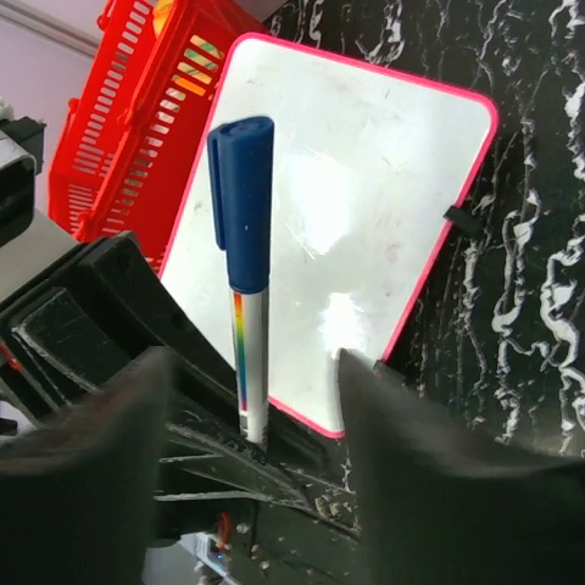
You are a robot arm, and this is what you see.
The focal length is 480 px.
* **measured fingertip distance to the whiteboard near (380,146):** 34.8 cm
* **jaw tip to the blue cap near (239,145) distance:** 7.4 cm
